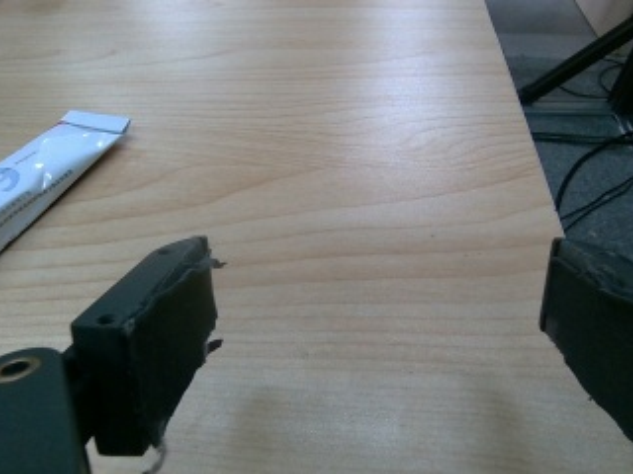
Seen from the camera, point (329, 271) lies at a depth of 14.0cm.
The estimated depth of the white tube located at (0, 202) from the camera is 15.3cm.
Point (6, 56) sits 25.3cm from the camera.
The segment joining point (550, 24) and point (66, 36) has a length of 165.4cm.
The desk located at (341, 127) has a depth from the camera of 18.9cm.
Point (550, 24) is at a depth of 144.8cm.
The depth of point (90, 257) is 15.2cm.
